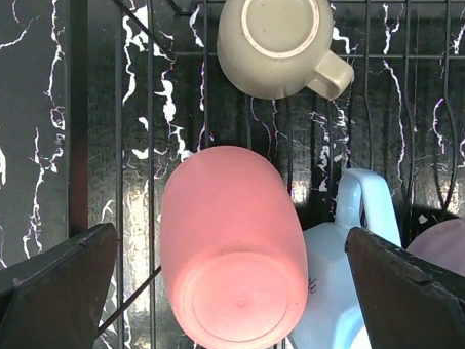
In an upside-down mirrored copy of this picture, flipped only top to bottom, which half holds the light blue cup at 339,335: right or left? right
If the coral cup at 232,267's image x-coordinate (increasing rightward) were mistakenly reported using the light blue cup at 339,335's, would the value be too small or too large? too large
